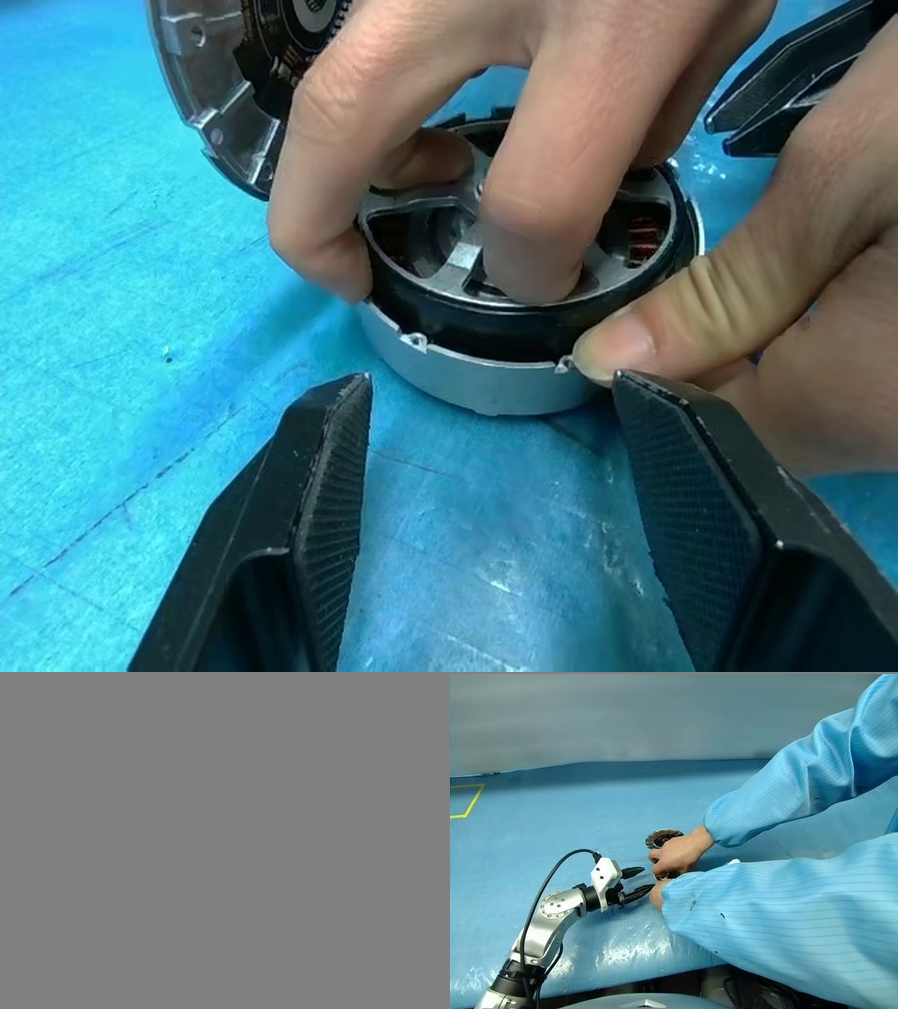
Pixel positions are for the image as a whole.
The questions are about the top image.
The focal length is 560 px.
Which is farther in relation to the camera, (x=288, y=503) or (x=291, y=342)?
(x=291, y=342)

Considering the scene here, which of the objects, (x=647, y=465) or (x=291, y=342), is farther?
(x=291, y=342)

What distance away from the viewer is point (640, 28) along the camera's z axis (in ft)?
0.263

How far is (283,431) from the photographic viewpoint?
0.076m

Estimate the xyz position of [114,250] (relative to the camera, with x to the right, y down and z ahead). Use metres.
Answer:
(-0.117, -0.032, 0.192)

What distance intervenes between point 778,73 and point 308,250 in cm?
13.9

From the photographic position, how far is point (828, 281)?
0.087m

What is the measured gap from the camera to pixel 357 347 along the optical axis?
16.1cm

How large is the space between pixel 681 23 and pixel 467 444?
9.7 centimetres

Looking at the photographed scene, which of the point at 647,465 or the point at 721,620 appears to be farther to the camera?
the point at 647,465

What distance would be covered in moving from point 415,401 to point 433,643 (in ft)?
0.195

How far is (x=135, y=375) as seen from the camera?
152mm

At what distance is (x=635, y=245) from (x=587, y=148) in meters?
0.055

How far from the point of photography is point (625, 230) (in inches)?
5.41

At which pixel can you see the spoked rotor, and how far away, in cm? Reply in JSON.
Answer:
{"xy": [449, 252], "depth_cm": 13.7}

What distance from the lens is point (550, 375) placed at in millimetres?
124

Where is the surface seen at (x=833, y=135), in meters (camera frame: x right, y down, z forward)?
(0.058, -0.031, 0.082)

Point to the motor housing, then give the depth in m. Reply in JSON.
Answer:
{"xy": [492, 382], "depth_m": 0.126}

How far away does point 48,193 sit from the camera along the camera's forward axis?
0.216 m
